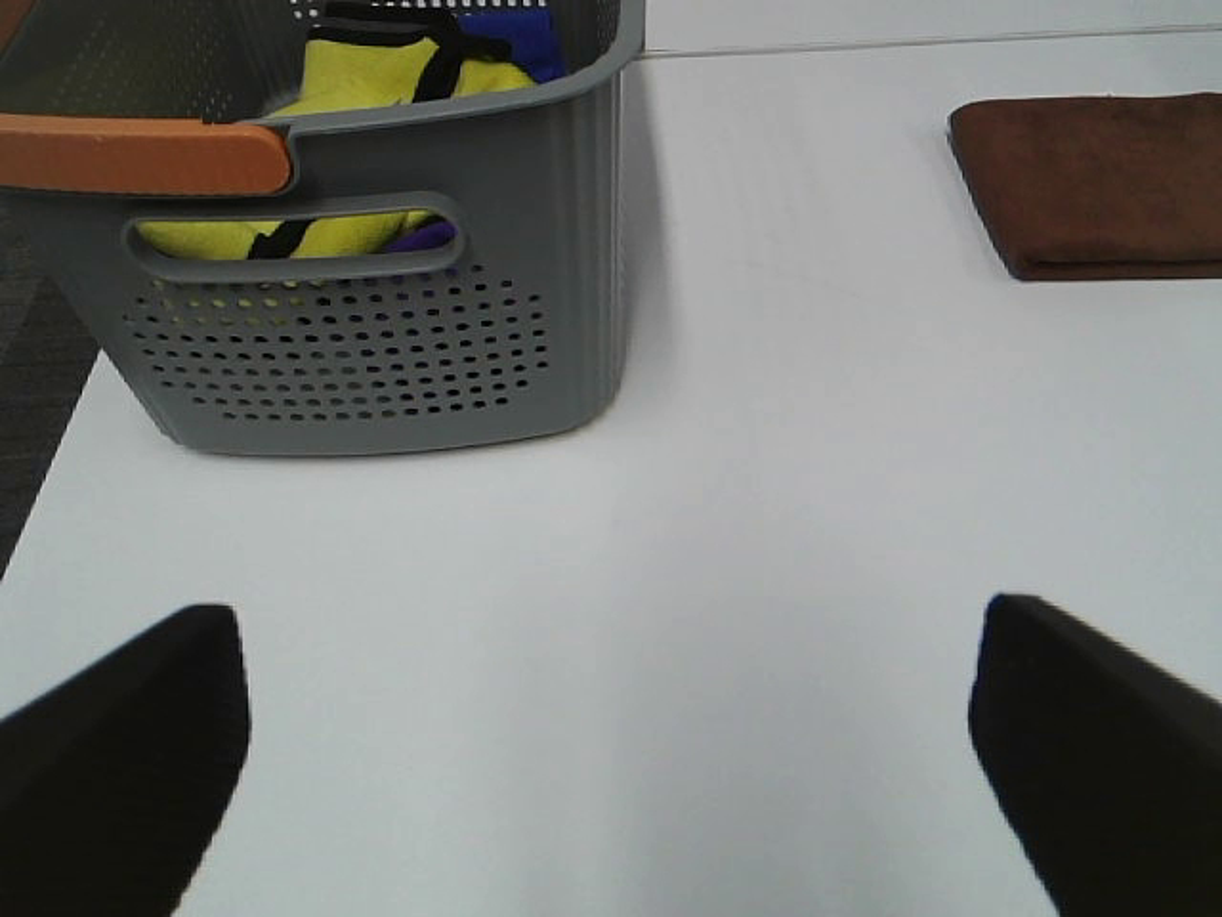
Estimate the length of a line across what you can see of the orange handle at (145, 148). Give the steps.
Physical size: about 2.4 cm
Edges: (144, 195), (146, 119)
Size in pixels = sqrt((146 - 144)^2 + (195 - 119)^2) = 76 px
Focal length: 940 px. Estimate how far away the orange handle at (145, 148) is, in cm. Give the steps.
Distance = focal length * physical size / size in pixels = 940 * 2.4 / 76 = 29.7 cm
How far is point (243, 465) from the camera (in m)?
0.442
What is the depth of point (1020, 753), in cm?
11.0
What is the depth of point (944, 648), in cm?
36.8
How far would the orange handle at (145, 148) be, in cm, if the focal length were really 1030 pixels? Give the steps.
Distance = focal length * physical size / size in pixels = 1030 * 2.4 / 76 = 32.5 cm
